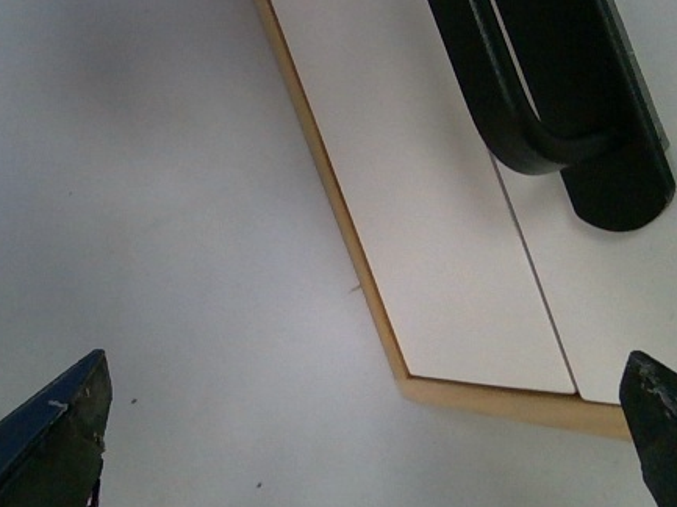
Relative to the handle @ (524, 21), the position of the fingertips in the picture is lower.
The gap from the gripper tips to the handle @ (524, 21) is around 99 millimetres.
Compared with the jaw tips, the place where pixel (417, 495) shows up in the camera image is lower.
